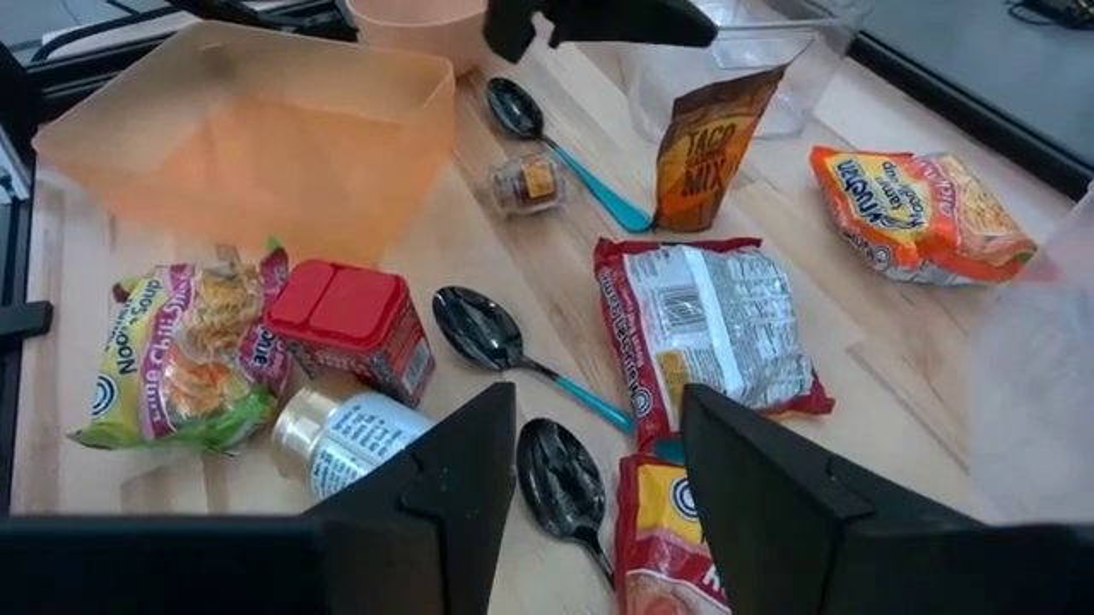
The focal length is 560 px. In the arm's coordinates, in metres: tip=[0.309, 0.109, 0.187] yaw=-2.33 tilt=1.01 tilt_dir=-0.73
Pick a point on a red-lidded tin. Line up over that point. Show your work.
Red-lidded tin: at (351, 322)
Where the gripper would land: (588, 599)
Gap right in the picture ≈ -0.112 m
Gap up in the picture ≈ 0.109 m
Picture right, in the arm's axes = (cos(yaw), sin(yaw)) = (cos(-2.33), sin(-2.33)) = (-0.688, -0.725)
Picture up, in the arm's axes = (-sin(yaw), cos(yaw)) = (0.725, -0.688)
Move = gap right × picture right + gap up × picture up = -0.112 × (-0.688, -0.725) + 0.109 × (0.725, -0.688) = (0.156, 0.006) m
Target = tip + move = (0.309, 0.109) + (0.156, 0.006) = (0.465, 0.115) m
Length of the move = √(0.156² + 0.006²) = 0.156 m
Lined up before the move (within 0.02 m)? 0.156 ≥ 0.02, so no
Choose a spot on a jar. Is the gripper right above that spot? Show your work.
Jar: at (351, 434)
Where the gripper would land: (588, 599)
Gap right in the picture ≈ -0.110 m
Gap up in the picture ≈ 0.061 m
Picture right, in the arm's axes = (cos(yaw), sin(yaw)) = (cos(-2.33), sin(-2.33)) = (-0.688, -0.725)
Picture up, in the arm's axes = (-sin(yaw), cos(yaw)) = (0.725, -0.688)
Move = gap right × picture right + gap up × picture up = -0.110 × (-0.688, -0.725) + 0.061 × (0.725, -0.688) = (0.120, 0.038) m
Target = tip + move = (0.309, 0.109) + (0.120, 0.038) = (0.429, 0.147) m
Length of the move = √(0.120² + 0.038²) = 0.126 m
Lined up (within 0.02 m)? 0.126 ≥ 0.02, so no
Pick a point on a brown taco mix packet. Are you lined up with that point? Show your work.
Brown taco mix packet: at (705, 151)
Where the gripper would land: (588, 599)
Gap right in the picture ≈ 0.085 m
Gap up in the picture ≈ 0.245 m
Picture right, in the arm's axes = (cos(yaw), sin(yaw)) = (cos(-2.33), sin(-2.33)) = (-0.688, -0.725)
Picture up, in the arm's axes = (-sin(yaw), cos(yaw)) = (0.725, -0.688)
Move = gap right × picture right + gap up × picture up = 0.085 × (-0.688, -0.725) + 0.245 × (0.725, -0.688) = (0.119, -0.230) m
Target = tip + move = (0.309, 0.109) + (0.119, -0.230) = (0.428, -0.121) m
Length of the move = √(0.119² + (-0.230)²) = 0.259 m
Lined up (within 0.02 m)? 0.259 ≥ 0.02, so no
